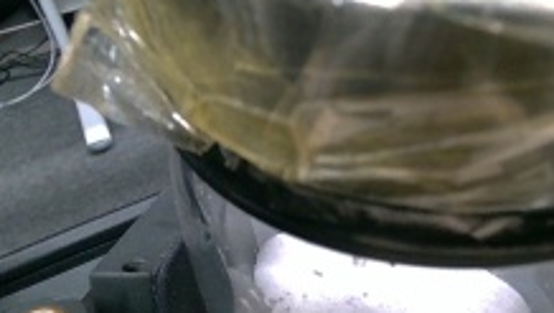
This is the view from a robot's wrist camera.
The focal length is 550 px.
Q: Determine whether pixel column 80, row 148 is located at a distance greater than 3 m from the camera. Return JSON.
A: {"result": false}
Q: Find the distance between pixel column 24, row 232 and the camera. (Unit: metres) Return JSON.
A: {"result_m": 1.49}
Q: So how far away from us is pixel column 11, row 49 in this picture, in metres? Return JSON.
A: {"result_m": 2.19}
